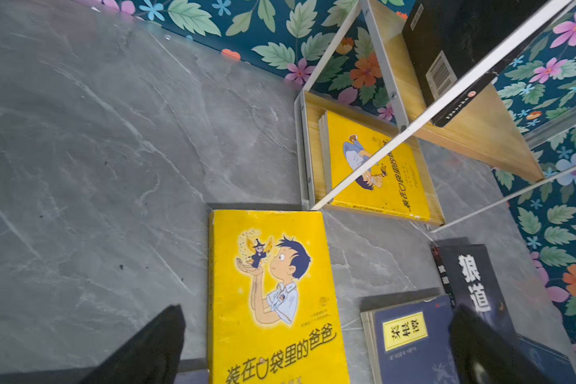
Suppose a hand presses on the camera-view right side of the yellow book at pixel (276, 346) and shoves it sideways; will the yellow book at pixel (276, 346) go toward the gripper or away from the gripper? away from the gripper
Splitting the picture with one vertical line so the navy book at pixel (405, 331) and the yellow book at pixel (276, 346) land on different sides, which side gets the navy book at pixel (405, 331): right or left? right
